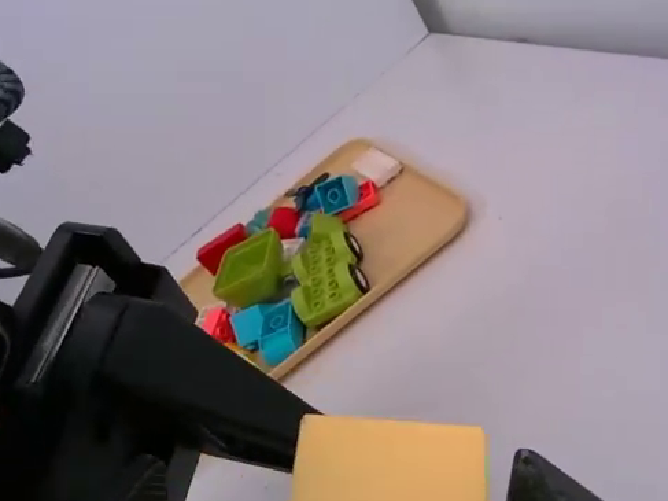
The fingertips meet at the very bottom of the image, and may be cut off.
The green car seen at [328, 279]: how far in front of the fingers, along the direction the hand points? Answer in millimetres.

336

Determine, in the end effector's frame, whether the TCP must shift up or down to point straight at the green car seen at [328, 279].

down

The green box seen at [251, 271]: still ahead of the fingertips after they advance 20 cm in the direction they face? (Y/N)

Y

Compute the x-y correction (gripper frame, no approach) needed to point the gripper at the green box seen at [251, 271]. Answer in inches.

left 3.0, then down 5.2

